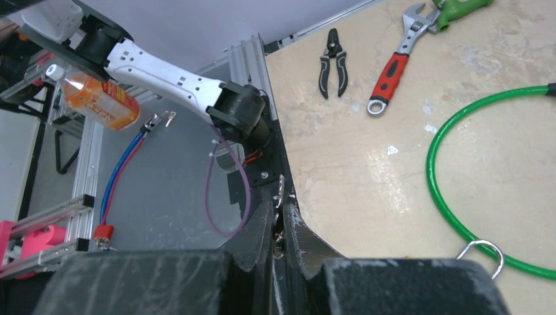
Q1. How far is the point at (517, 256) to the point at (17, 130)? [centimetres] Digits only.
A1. 334.9

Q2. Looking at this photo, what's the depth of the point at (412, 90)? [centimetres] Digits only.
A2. 50.0

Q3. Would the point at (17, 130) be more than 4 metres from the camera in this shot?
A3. Nope

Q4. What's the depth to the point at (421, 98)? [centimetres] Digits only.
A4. 48.8

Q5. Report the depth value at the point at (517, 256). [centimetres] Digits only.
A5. 35.9

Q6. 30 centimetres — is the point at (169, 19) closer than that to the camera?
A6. Nope

